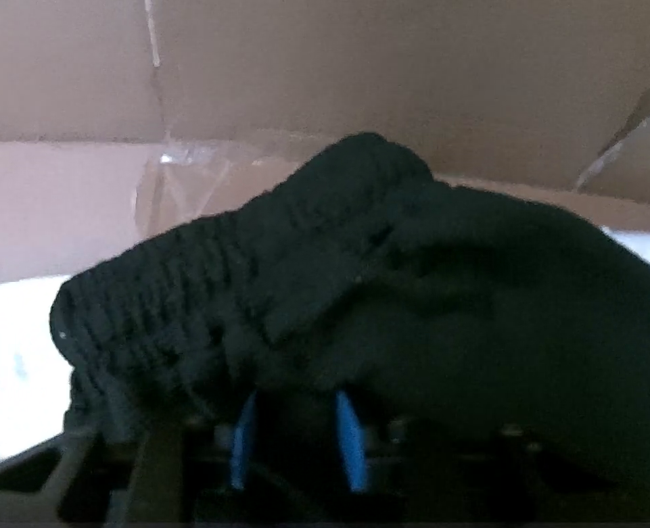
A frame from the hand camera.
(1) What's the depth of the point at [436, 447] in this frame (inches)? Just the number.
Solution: 3.6
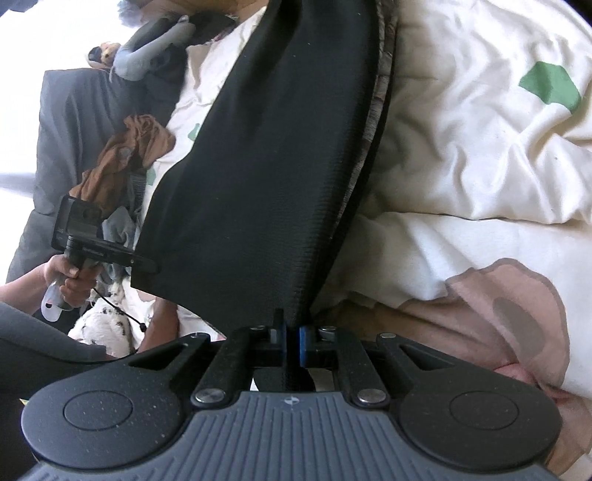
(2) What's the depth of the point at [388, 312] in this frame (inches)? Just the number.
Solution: 6.5
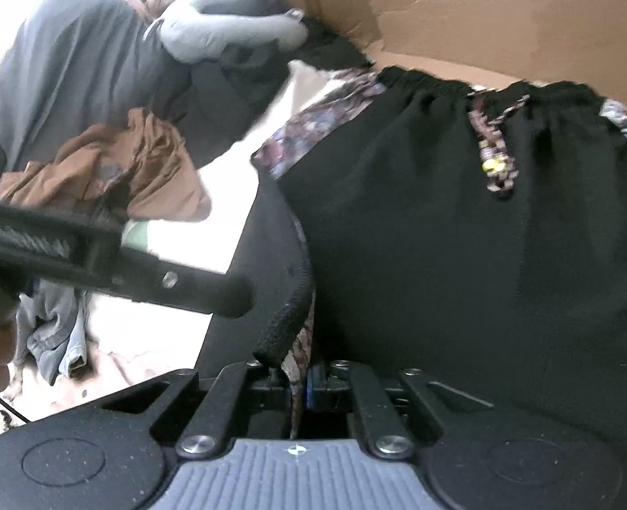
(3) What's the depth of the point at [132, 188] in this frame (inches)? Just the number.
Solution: 17.7
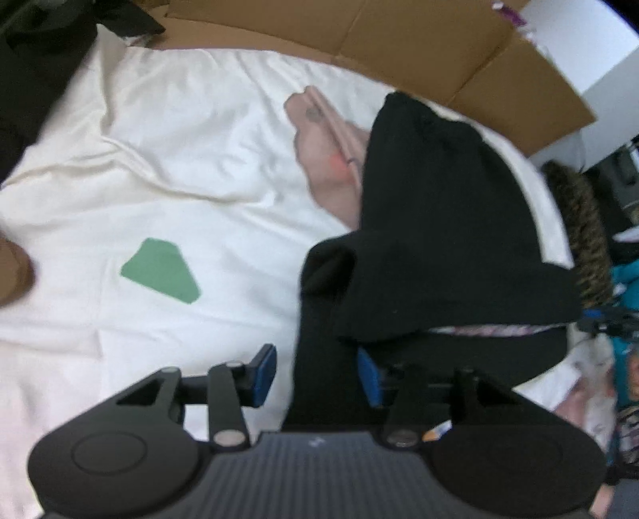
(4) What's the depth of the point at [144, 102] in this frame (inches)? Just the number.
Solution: 7.4
